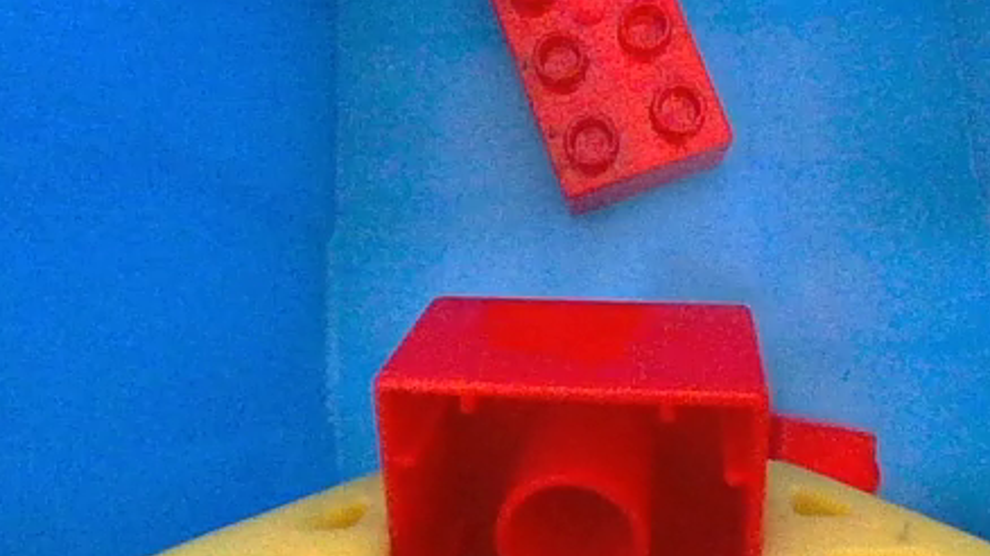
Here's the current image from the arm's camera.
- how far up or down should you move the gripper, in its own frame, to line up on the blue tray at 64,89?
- up 0.040 m
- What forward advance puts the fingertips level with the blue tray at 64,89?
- 0.020 m
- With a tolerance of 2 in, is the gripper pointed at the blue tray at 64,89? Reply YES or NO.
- NO
